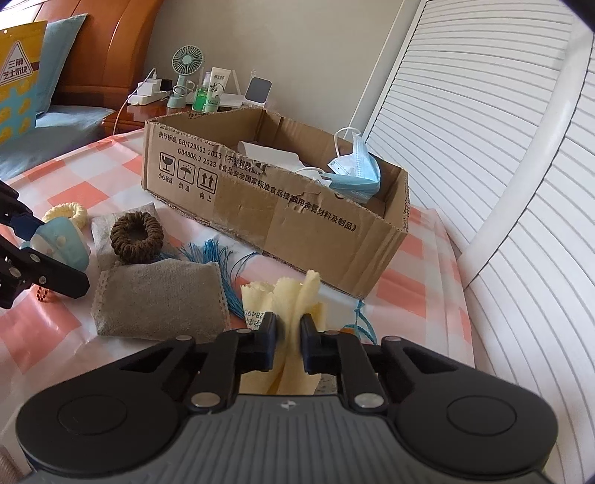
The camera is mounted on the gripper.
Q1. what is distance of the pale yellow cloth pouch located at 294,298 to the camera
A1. 13.3cm

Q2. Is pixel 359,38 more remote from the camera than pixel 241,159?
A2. yep

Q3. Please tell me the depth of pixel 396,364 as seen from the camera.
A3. 7.1cm

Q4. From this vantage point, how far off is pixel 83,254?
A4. 14.7cm

